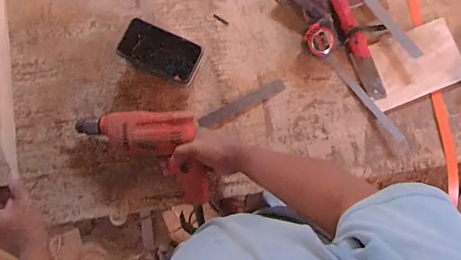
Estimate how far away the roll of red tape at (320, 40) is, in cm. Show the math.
Endpoints: (304, 34), (334, 48)
Actual size ≈ 6.3 cm
Apparent size = √((334 - 304)² + (48 - 34)²) = 33 px
Focal length ≈ 370 px
Distance = focal length · actual size / apparent size = 370 · 6.3 / 33 = 70.6 cm
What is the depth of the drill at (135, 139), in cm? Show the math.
Endpoints: (79, 119), (206, 202)
Actual size ≈ 26.9 cm
Apparent size = √((206 - 79)² + (202 - 119)²) = 152 px
Distance = focal length · actual size / apparent size = 370 · 26.9 / 152 = 65.5 cm
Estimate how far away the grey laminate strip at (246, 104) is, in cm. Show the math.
Endpoints: (201, 126), (284, 84)
Actual size ≈ 18.1 cm
Apparent size = √((284 - 201)² + (126 - 84)²) = 93 px
Distance = focal length · actual size / apparent size = 370 · 18.1 / 93 = 72.0 cm
